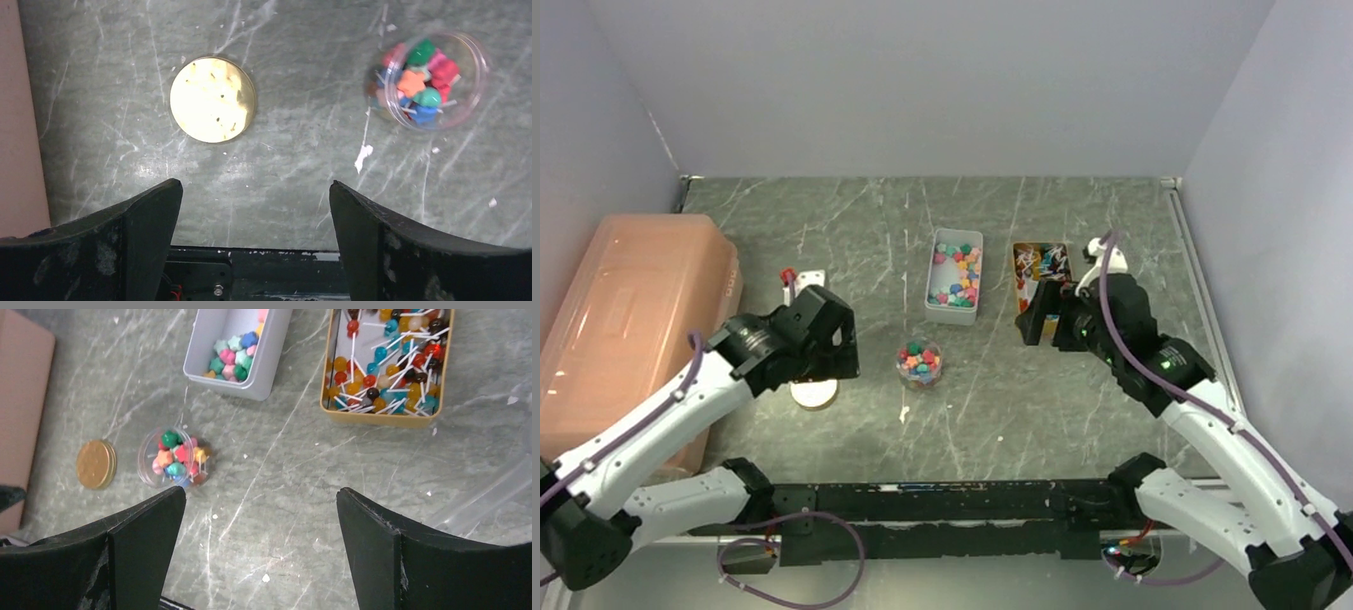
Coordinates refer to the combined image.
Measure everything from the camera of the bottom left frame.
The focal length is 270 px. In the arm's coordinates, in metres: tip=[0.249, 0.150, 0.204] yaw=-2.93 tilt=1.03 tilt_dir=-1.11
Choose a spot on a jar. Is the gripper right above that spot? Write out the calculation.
Jar: pixel (174, 458)
Going straight down, the gripper lands at: (328, 491)
Offset right in the picture ≈ -0.197 m
Offset up in the picture ≈ 0.043 m
Picture right, in the arm's axes = (cos(yaw), sin(yaw)) = (cos(-2.93), sin(-2.93)) = (-0.978, -0.210)
Picture up, in the arm's axes = (-sin(yaw), cos(yaw)) = (0.210, -0.978)
Move = offset right × picture right + offset up × picture up = -0.197 × (-0.978, -0.210) + 0.043 × (0.210, -0.978) = (0.202, -0.001) m
Target = tip + move = (0.249, 0.150) + (0.202, -0.001) = (0.451, 0.149) m
Length of the move = √(0.202² + (-0.001)²) = 0.202 m
Lined up (within 0.02 m)? 0.202 ≥ 0.02, so no
